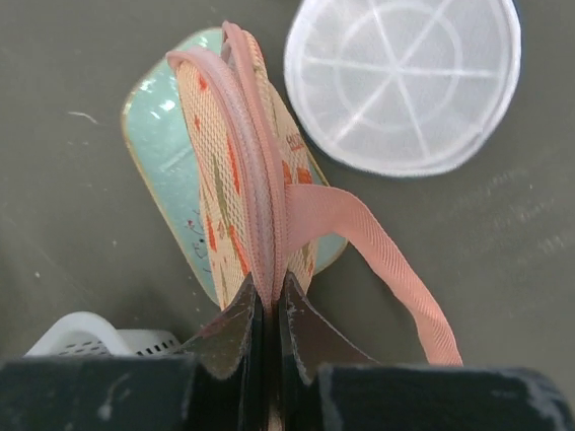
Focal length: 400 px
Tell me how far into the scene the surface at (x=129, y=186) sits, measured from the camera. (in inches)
15.1 in
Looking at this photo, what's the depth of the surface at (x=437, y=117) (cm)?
28.4 cm
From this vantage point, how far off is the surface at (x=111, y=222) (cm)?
39.3 cm
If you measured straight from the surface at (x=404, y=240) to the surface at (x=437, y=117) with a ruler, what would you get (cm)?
9.3 cm
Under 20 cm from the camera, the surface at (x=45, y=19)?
no
